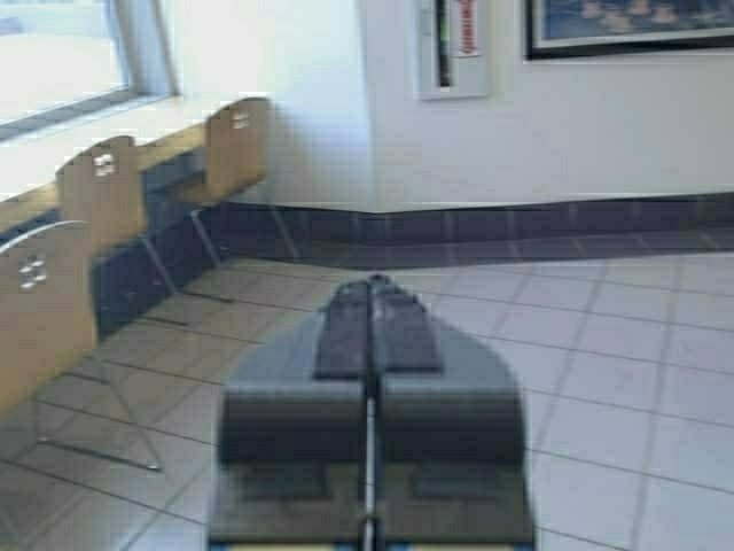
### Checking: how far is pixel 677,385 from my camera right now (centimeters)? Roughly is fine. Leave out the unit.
204

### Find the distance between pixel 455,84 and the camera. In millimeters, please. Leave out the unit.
2834

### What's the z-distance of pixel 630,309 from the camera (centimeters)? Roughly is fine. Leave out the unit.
244

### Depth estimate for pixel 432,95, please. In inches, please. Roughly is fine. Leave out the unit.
113

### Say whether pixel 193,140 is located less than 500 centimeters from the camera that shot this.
Yes.

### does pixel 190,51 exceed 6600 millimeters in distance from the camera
No.

